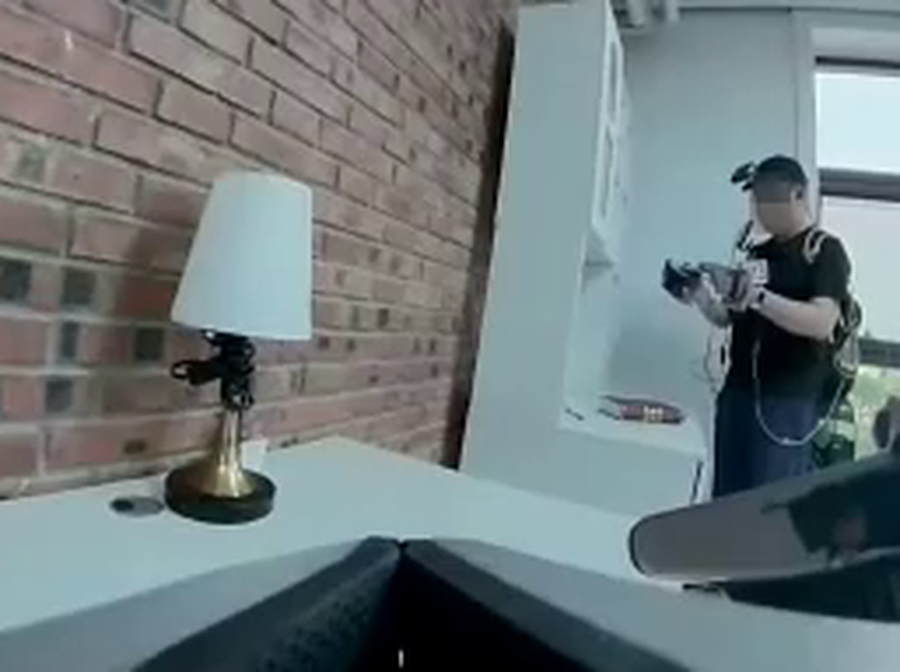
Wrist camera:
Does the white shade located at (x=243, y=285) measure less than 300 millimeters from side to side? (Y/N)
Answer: Y.
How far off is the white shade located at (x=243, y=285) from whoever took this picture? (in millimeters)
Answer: About 534 millimeters.
